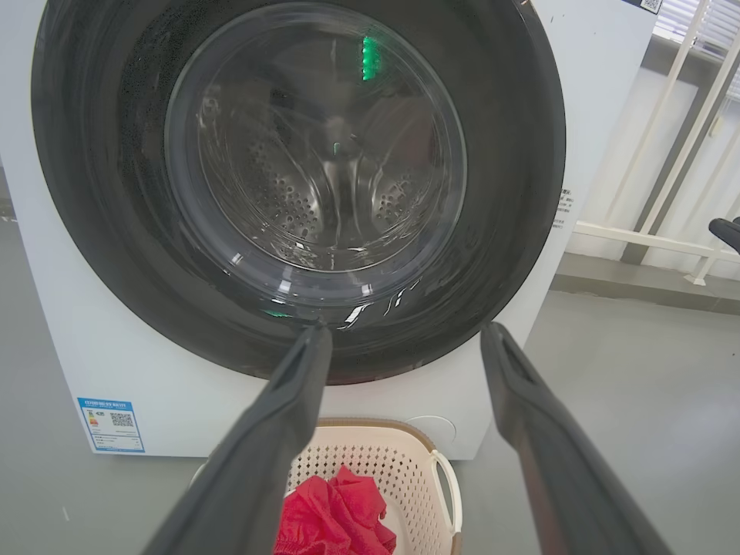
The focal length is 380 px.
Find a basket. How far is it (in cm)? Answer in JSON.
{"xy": [381, 448], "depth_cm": 53.3}
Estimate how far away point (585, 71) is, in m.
0.363
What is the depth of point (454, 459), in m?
0.619
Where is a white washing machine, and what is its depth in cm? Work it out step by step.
Location: (296, 164)
Opposite edges: (21, 229), (571, 229)
Apparent size = 571 - 21 = 550 px
True size: about 58.4 cm
Distance = focal length * true size / apparent size = 380 * 58.4 / 550 = 40.3 cm
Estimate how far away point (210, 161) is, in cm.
38.3
